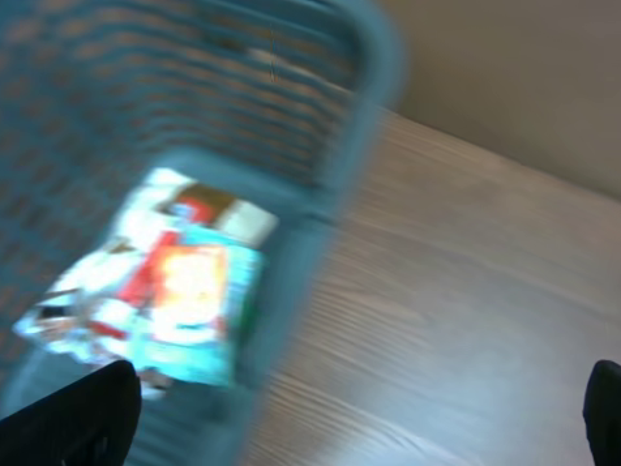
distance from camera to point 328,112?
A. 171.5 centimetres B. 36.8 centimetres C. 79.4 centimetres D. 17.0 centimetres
B
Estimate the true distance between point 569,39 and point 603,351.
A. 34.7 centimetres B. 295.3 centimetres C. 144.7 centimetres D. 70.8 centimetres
A
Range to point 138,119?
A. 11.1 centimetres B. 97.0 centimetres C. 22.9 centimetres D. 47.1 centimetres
D
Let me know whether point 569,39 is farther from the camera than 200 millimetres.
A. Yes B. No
A
